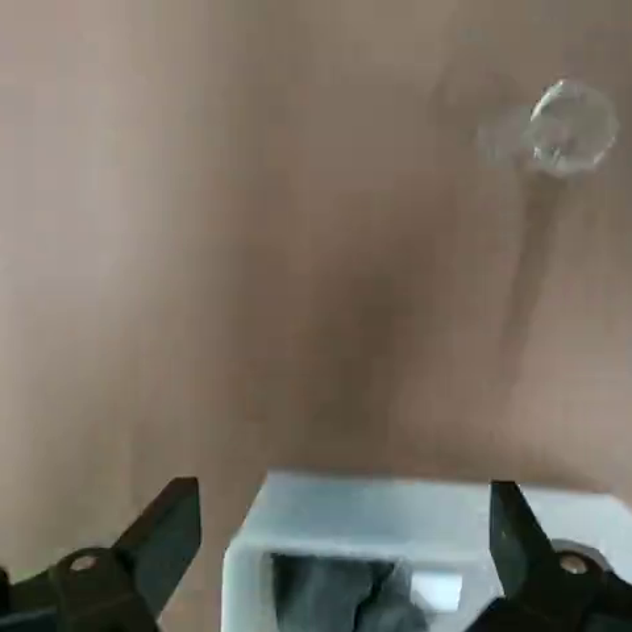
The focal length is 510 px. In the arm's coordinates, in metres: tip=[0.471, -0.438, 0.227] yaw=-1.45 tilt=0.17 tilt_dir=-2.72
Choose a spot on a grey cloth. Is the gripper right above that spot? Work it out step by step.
Grey cloth: at (324, 593)
Where the gripper would land: (353, 305)
Gap right in the picture ≈ -0.027 m
Gap up in the picture ≈ -0.221 m
Picture right, in the arm's axes = (cos(yaw), sin(yaw)) = (cos(-1.45), sin(-1.45)) = (0.121, -0.993)
Picture up, in the arm's axes = (-sin(yaw), cos(yaw)) = (0.993, 0.121)
Move = gap right × picture right + gap up × picture up = -0.027 × (0.121, -0.993) + (-0.221) × (0.993, 0.121) = (-0.223, 0.000) m
Goal = tip + move = (0.471, -0.438) + (-0.223, 0.000) = (0.248, -0.438) m
Distance to move = √((-0.223)² + 0.000²) = 0.223 m
Lined up (within 0.02 m)? 0.223 ≥ 0.02, so no
